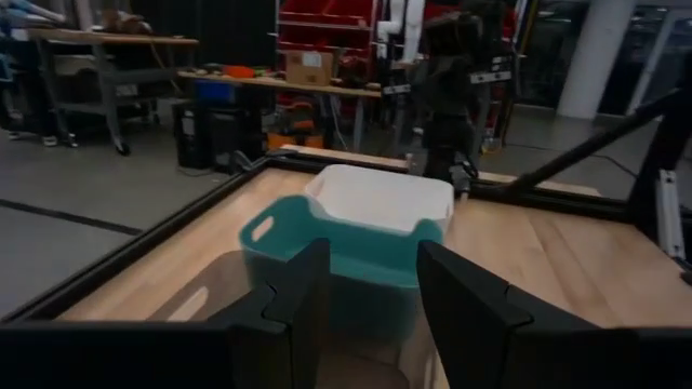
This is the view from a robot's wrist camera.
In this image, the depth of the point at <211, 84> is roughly 3327 mm.
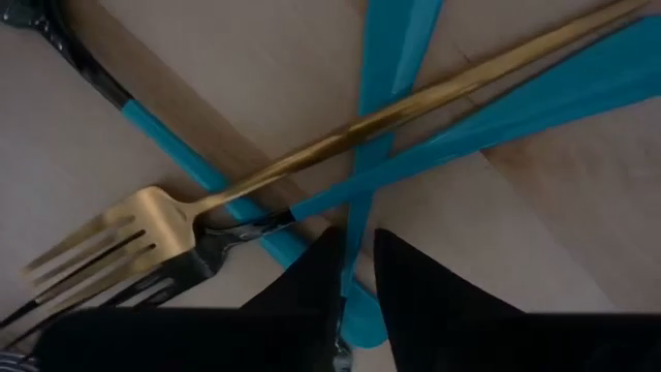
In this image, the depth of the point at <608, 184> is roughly 89 mm.
